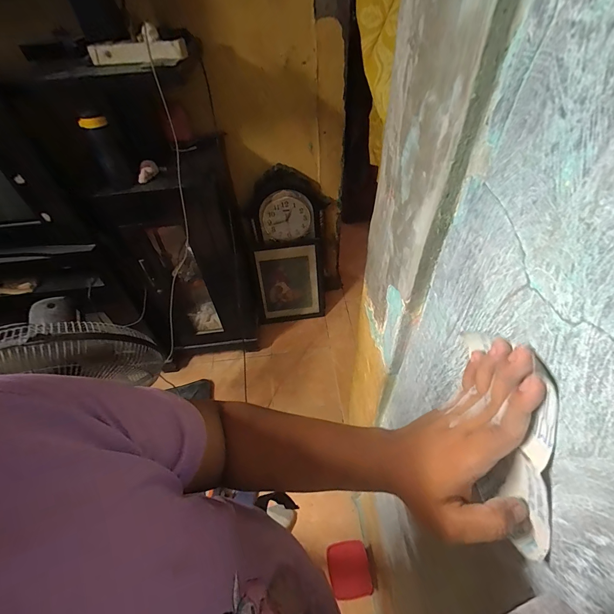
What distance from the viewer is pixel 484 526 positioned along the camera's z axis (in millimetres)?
223

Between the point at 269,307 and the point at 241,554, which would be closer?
the point at 241,554

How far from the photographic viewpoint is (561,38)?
0.167 metres

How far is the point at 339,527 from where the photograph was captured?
3.844 feet

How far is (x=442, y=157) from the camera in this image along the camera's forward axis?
10.70 inches

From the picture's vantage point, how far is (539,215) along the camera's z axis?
0.194m

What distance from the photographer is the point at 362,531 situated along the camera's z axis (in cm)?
114.7

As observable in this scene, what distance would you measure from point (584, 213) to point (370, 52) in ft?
2.771

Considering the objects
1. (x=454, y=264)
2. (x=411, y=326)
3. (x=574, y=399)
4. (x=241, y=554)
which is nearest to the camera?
(x=574, y=399)

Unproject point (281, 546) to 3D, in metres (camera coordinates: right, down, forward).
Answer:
(-0.026, 0.250, 0.339)

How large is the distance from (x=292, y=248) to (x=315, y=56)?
76.3 cm

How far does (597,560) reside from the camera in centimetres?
17.8

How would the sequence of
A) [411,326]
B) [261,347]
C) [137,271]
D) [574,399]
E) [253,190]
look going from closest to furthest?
[574,399] < [411,326] < [137,271] < [253,190] < [261,347]

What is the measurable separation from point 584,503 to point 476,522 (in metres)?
0.070

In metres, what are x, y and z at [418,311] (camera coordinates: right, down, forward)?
(0.139, 0.006, 0.403)

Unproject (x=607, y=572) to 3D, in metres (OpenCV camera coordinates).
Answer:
(0.159, 0.140, 0.172)

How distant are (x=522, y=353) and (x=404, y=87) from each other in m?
0.290

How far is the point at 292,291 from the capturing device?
1.757 metres

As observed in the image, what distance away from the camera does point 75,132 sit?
86.8 centimetres

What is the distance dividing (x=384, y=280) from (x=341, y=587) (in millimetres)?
1029

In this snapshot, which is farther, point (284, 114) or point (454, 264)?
point (284, 114)

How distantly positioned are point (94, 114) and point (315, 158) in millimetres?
817
